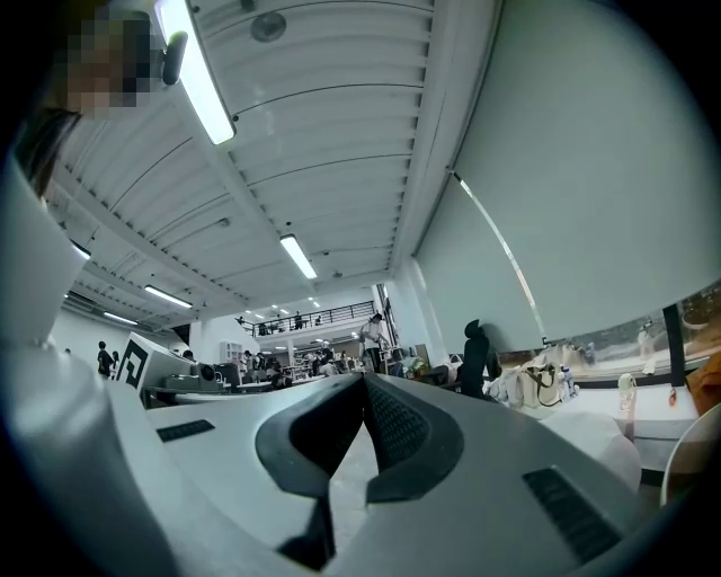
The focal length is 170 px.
Input: Which is at less depth: point x=391, y=236 or point x=332, y=313?
Output: Point x=391, y=236, it seems.
Input: Which is at less depth: point x=505, y=209 or point x=380, y=139?
Output: Point x=505, y=209, it seems.
Input: Checking: how far is point x=481, y=314 from my camera right now in metres? Round it.
Output: Around 1.6 m.
Input: Tell me if point x=263, y=189 is nearer to the camera than 0.8 m.
Output: Nope.
